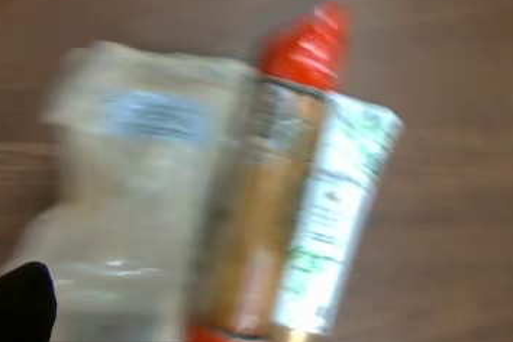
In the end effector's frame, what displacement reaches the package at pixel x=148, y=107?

10.5 centimeters to the left, 6.7 centimeters down, 24.2 centimeters forward

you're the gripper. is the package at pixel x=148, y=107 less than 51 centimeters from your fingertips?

Yes

